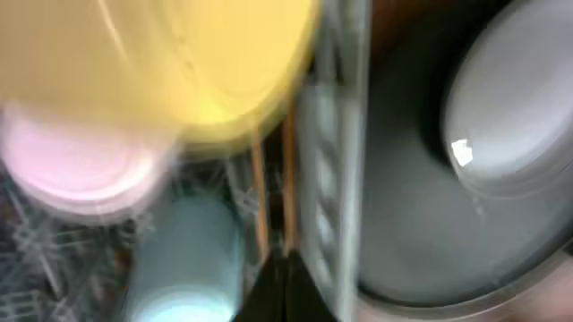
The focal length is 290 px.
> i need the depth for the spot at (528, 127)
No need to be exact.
312 mm
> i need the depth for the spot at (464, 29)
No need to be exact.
252 mm
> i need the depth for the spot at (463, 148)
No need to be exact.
304 mm
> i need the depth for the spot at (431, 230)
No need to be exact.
342 mm
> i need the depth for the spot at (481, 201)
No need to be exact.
343 mm
